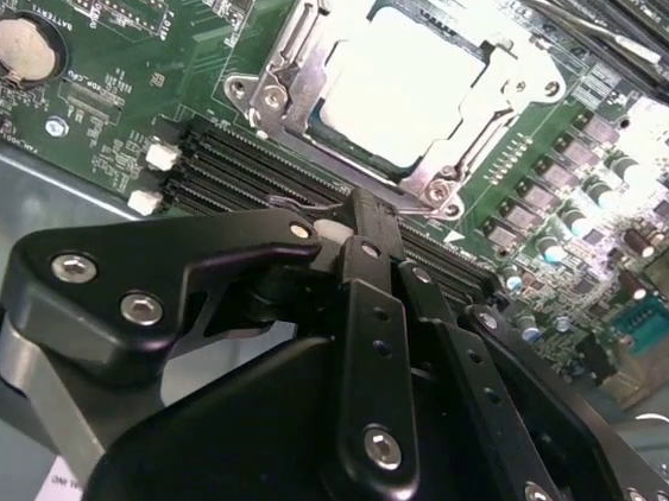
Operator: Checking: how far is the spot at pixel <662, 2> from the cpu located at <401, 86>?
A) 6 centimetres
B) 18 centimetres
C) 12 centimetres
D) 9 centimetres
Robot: D
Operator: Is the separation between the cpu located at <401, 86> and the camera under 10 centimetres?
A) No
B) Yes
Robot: A
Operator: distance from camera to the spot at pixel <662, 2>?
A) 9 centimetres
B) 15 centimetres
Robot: B
